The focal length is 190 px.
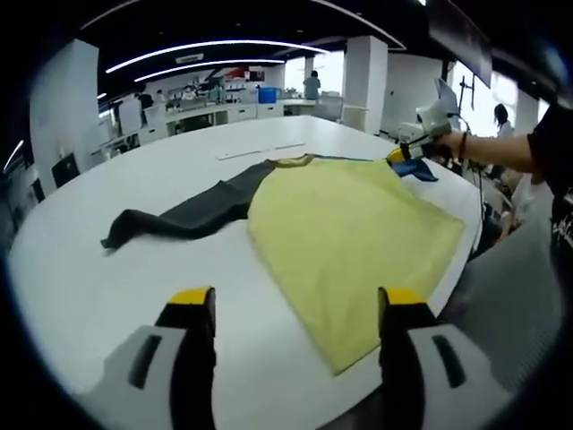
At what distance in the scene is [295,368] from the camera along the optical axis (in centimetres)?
12.3

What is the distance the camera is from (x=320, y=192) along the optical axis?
1.169ft

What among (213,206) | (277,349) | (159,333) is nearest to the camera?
(159,333)

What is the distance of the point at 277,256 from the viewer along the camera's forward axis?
230 millimetres

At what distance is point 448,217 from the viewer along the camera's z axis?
11.83 inches

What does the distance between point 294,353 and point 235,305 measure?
0.078 metres

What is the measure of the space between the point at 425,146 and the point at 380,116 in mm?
4672

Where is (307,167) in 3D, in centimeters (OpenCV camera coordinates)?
(3.1, -10.5, 44.7)

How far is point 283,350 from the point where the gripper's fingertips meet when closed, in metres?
0.079

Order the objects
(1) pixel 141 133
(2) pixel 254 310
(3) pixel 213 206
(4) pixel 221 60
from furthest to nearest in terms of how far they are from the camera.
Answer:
1. (4) pixel 221 60
2. (1) pixel 141 133
3. (3) pixel 213 206
4. (2) pixel 254 310

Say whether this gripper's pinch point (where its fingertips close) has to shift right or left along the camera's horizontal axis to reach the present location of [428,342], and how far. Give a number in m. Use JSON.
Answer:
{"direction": "right", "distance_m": 0.056}

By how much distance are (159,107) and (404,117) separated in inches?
205.07

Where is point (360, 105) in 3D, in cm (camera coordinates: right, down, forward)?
(156.0, -249.4, 378.6)

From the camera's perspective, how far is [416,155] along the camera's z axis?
0.343m

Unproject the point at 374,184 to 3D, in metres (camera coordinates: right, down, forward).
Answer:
(0.180, -0.059, 0.396)

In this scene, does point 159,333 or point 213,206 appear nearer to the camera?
point 159,333

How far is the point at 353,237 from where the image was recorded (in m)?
0.259

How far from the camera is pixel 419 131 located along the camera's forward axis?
172.1cm

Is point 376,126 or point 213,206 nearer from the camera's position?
point 213,206

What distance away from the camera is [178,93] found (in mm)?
4055

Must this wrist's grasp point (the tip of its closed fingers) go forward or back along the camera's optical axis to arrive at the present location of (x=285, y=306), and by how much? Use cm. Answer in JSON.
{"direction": "forward", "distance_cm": 5.2}

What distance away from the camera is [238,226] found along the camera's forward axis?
0.276 metres

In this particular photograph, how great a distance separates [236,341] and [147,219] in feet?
0.756

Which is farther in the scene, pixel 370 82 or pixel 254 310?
pixel 370 82

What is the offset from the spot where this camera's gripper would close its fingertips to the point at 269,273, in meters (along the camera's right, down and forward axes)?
(-0.026, 0.023, 0.086)

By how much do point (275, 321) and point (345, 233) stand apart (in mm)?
158

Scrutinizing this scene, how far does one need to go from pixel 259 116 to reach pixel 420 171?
2296 mm
